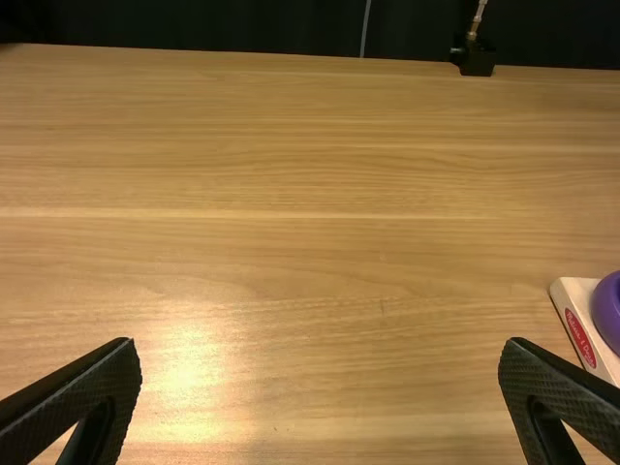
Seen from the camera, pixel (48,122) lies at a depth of 38.9 centimeters.
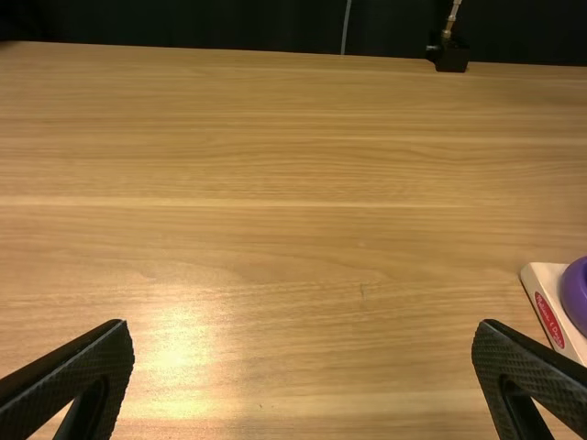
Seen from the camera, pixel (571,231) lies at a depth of 30.6 centimeters.
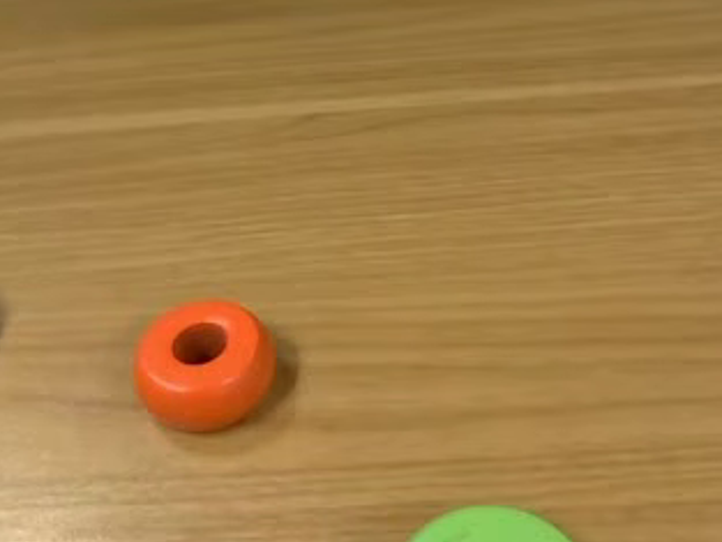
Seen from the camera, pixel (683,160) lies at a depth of 36.2 centimeters.
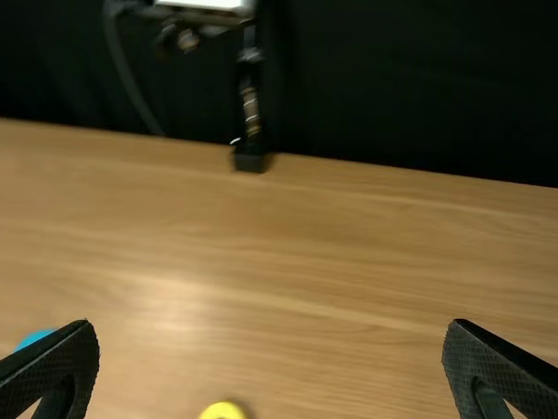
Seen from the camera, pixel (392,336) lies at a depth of 39.1 centimeters.
